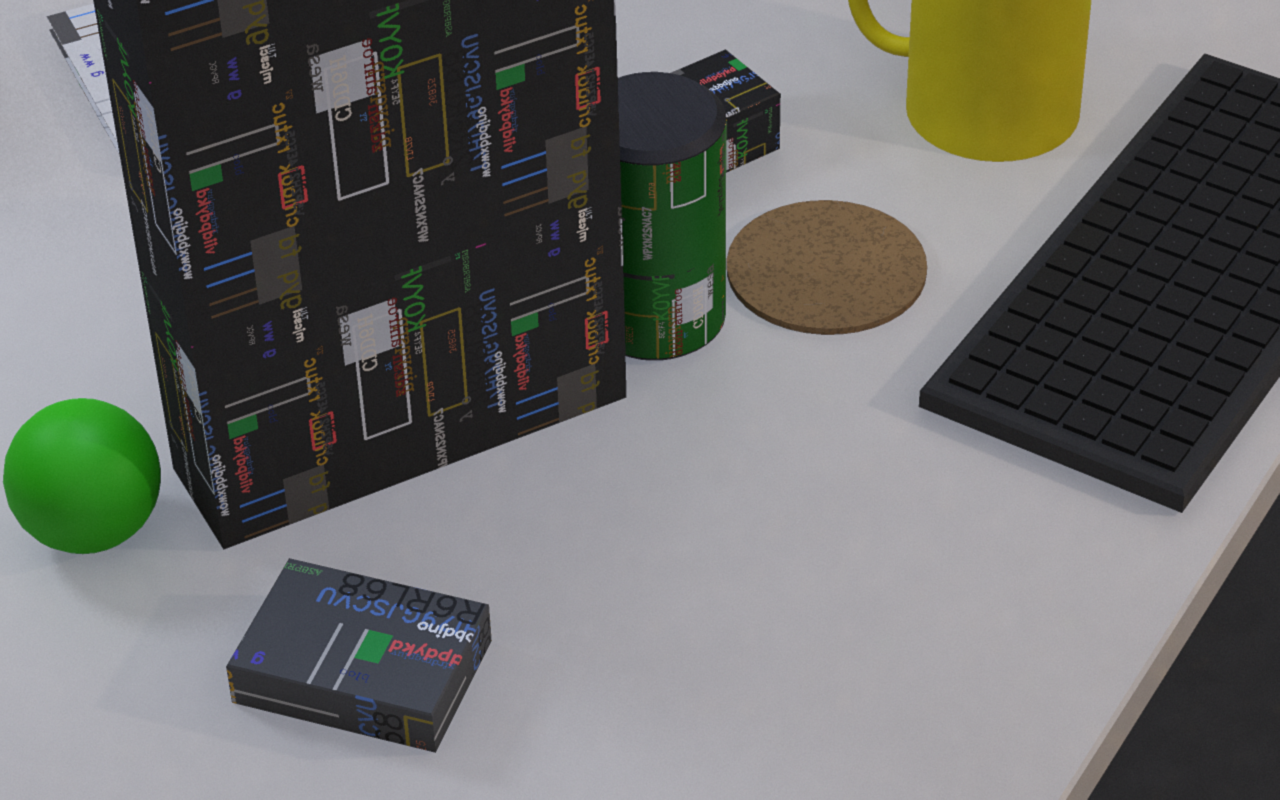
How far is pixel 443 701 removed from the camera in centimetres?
119.7

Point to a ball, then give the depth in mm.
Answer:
(82, 476), 1245 mm

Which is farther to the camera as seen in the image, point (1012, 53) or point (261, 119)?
point (1012, 53)

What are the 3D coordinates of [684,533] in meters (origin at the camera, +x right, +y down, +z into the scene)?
(0.019, 0.058, 1.293)

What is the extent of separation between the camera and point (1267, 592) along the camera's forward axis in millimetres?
2430

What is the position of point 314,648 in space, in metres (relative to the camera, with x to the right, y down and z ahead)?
(-0.133, 0.101, 1.214)

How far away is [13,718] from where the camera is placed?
4.005 feet

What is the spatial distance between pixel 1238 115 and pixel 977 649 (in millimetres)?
377

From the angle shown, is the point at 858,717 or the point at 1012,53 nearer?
the point at 858,717

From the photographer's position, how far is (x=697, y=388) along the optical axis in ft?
4.47

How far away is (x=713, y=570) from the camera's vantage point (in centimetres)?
127.6

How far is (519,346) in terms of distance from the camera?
1.30 metres

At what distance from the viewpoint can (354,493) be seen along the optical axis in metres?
1.31

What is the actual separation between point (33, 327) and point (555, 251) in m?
0.28

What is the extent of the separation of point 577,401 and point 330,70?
24.2 cm

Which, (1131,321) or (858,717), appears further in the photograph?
(1131,321)

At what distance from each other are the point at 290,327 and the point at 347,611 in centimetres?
11.9

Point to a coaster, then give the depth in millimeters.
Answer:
(826, 267), 1417 millimeters

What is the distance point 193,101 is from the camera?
1.14 m
